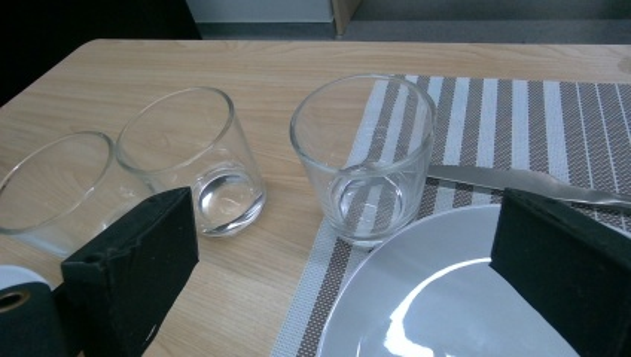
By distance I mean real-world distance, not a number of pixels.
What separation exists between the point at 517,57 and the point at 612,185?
0.147m

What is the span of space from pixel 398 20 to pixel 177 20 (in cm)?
98.6

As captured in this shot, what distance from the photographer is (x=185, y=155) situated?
0.236 meters

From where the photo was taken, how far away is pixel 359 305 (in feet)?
0.577

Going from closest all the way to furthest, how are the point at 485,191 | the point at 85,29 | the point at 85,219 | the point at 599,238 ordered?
the point at 599,238
the point at 85,219
the point at 485,191
the point at 85,29

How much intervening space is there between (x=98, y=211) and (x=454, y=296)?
200mm

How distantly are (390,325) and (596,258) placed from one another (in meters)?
0.130

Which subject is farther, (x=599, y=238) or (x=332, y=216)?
(x=332, y=216)

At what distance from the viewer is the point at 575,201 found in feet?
0.654

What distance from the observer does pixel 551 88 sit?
0.262m

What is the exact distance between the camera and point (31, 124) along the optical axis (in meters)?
0.393

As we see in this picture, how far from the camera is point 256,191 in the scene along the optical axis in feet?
0.759

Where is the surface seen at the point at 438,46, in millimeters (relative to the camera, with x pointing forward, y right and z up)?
(327, 126, 133)

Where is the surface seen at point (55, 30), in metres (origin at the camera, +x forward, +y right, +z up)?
(1.291, -1.040, 0.594)

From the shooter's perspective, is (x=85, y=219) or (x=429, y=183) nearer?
(x=85, y=219)

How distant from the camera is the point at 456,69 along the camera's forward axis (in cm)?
30.0

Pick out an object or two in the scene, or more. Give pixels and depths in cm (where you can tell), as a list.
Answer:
- striped mat (521, 118): 25.0 cm
- glass (362, 152)

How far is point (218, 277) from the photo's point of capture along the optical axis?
218 mm
